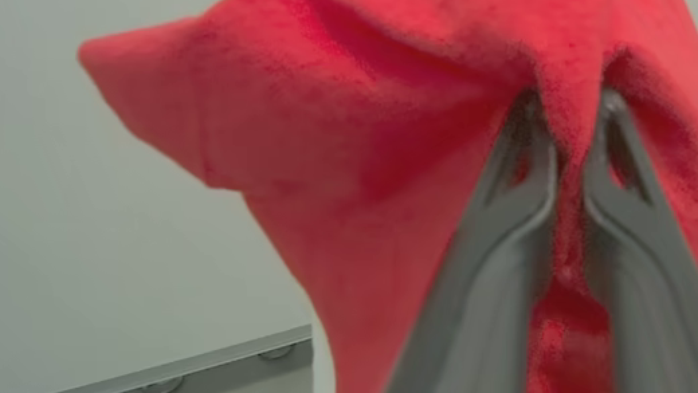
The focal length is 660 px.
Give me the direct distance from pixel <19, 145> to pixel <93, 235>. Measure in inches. Around 3.8 inches.
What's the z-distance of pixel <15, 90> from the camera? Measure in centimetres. The camera is 53.8 centimetres from pixel <15, 90>.
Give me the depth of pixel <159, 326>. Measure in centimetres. The camera is 68.9 centimetres from pixel <159, 326>.
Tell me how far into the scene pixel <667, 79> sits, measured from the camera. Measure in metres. Around 0.091 metres.
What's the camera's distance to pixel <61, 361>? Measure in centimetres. 68.5 centimetres from the camera.
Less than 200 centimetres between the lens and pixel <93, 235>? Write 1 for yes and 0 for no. 1
